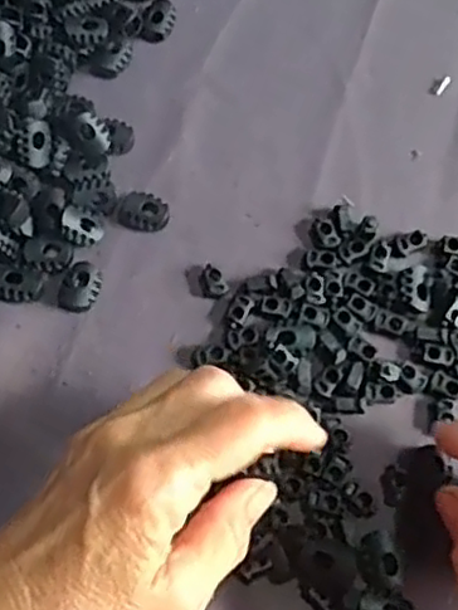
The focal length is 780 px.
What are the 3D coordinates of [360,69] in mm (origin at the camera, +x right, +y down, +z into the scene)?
(67, -120, 396)

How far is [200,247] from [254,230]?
0.088 feet

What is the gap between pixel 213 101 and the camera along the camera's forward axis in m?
0.39

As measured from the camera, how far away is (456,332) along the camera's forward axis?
1.148ft

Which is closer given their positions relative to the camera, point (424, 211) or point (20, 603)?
point (20, 603)

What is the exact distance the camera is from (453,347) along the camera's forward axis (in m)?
0.35

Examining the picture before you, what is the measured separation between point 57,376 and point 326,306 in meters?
0.12

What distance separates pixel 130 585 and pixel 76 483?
0.04 metres

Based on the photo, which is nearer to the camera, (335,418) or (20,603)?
(20,603)

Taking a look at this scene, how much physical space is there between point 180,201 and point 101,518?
0.17 metres

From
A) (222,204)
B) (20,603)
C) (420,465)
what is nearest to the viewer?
(20,603)

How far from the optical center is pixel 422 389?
0.34m

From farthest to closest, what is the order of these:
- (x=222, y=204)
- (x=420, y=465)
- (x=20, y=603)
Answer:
(x=222, y=204), (x=420, y=465), (x=20, y=603)

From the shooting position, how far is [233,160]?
0.38m

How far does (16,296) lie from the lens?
34.5 cm

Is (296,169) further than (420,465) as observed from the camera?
Yes

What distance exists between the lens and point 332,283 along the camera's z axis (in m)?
0.35

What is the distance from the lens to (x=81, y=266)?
1.142ft

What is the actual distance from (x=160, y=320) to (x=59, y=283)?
49 mm

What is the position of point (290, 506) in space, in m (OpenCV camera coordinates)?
(0.025, 0.082, 0.325)

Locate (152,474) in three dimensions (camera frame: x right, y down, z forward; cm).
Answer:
(-2.3, 5.1, 24.0)

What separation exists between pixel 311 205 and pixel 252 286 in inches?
2.07

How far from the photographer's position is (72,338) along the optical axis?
344 mm
